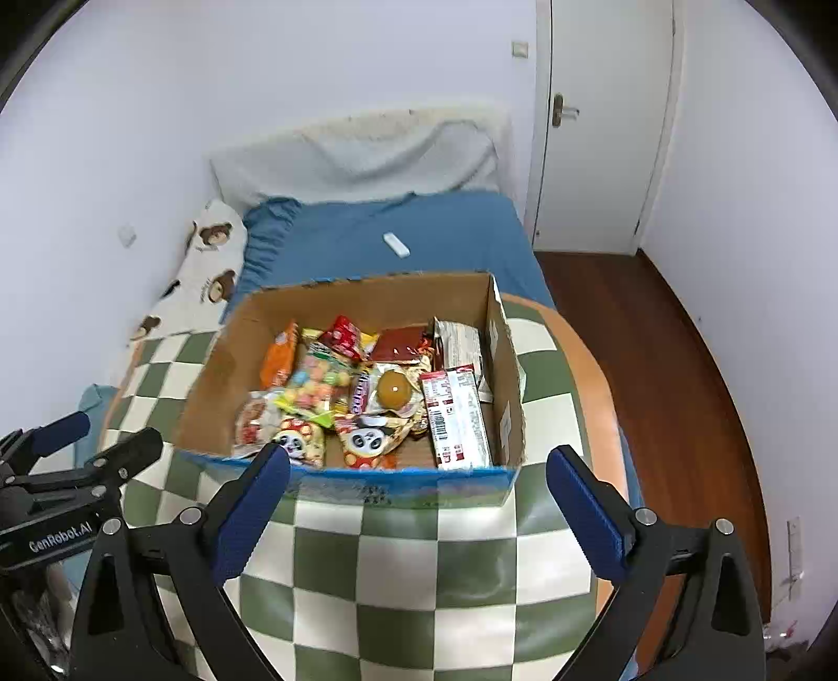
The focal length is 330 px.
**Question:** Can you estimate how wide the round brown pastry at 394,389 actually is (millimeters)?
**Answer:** I'd put it at 37 mm.

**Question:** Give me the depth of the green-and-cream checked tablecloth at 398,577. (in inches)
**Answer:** 9.8 in or so.

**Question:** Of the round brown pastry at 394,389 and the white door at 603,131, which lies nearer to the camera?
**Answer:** The round brown pastry is nearer.

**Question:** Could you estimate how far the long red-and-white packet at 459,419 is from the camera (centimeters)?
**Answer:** The depth is 30.9 cm.

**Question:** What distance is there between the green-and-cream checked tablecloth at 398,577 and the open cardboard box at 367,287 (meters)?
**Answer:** Roughly 0.322 m in a straight line.

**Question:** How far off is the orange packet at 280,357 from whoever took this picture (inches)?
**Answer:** I'd say 15.0 in.

